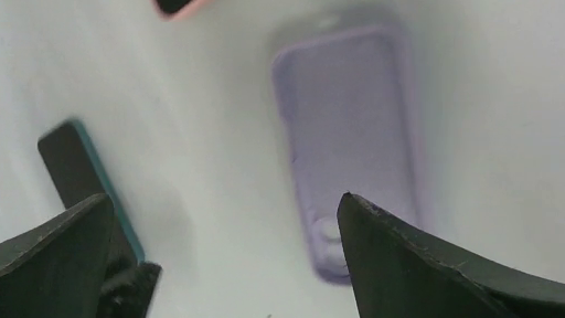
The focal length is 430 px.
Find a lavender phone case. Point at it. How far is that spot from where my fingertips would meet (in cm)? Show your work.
Where the fingertips would meet: pixel (225, 206), depth ≈ 14.9 cm
Lavender phone case: pixel (338, 82), depth ≈ 23.9 cm
Ahead = object depth − fingertip depth = 23.9 − 14.9 = 9.0 cm
Right of the fingertips ≈ 6.2 cm
Down from the fingertips ≈ -5.8 cm
Straight-line distance = √(ahead² + right² + down²) = √(9.0² + 6.2² + (-5.8)²) = 12.4 cm
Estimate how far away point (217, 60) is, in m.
0.279
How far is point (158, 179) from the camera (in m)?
0.346
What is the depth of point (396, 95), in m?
0.223
